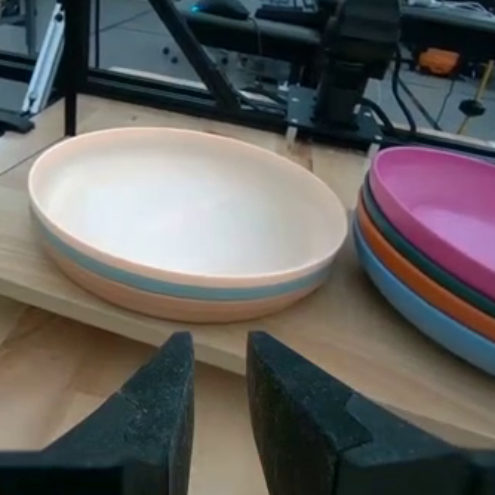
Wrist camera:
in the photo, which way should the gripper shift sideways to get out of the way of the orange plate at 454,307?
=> Left
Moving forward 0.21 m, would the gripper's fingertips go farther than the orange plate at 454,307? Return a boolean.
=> True
